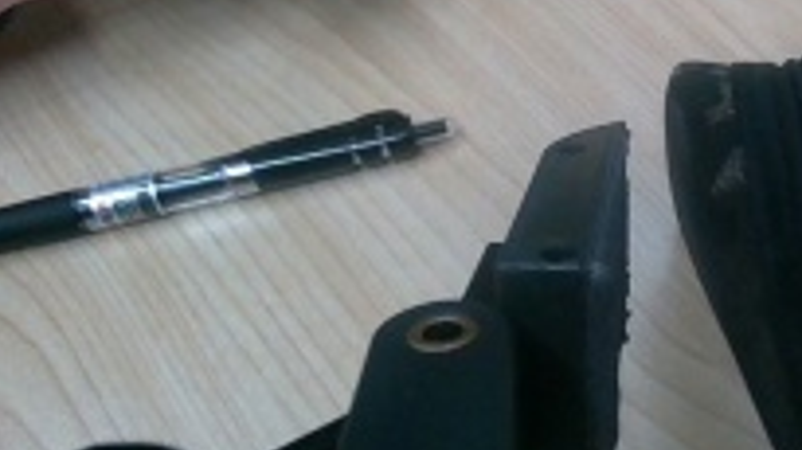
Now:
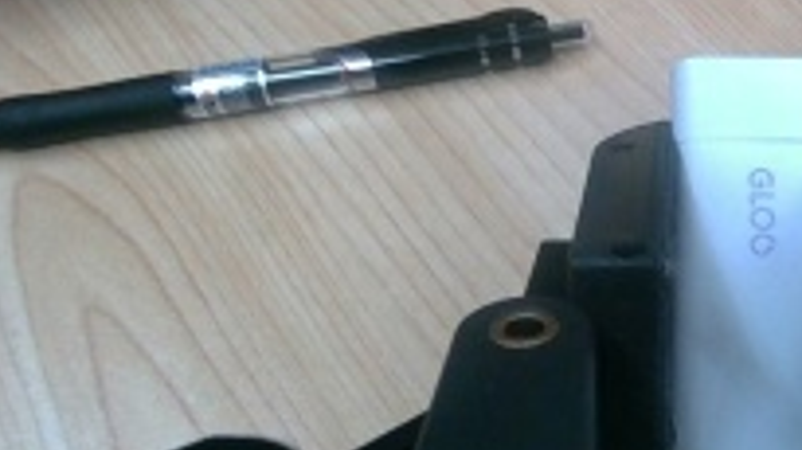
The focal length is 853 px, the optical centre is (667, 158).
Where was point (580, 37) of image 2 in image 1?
[445, 132]
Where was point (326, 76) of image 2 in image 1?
[212, 183]
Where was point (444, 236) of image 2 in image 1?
[314, 323]
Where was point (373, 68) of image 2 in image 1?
[254, 173]
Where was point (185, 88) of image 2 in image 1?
[84, 203]
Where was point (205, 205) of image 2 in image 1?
[103, 308]
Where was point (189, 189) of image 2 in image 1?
[89, 294]
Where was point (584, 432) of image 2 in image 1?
on the gripper
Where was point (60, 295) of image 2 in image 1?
out of view
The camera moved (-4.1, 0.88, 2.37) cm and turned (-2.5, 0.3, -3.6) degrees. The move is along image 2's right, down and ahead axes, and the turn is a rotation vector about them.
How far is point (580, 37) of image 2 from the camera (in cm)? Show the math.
Same point in image 1: (445, 132)
Lens distortion: small
Corrected for the turn = (445, 132) rotated by (2.5, -0.3, 3.6) degrees = (443, 81)
Parallax in x = 443 − 580 = -137 px
Pixels from centre = 443 − 667 = -224 px
Depth = (focal length × move right − pixels from centre × move ahead) / parallax = (853 × (-4.1) − (-224) × 2.37) / (-137) = (-3497.3 − (-530.88)) / (-137) = -2966.42 / (-137) = 21.7 cm
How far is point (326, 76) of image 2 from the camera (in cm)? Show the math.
Same point in image 1: (212, 183)
Lens distortion: small
Corrected for the turn = (212, 183) rotated by (2.5, -0.3, 3.6) degrees = (207, 117)
Parallax in x = 207 − 326 = -119 px
Pixels from centre = 207 − 667 = -460 px
Depth = (focal length × move right − pixels from centre × move ahead) / parallax = (853 × (-4.1) − (-460) × 2.37) / (-119) = (-3497.3 − (-1090.2)) / (-119) = -2407.1 / (-119) = 20.2 cm
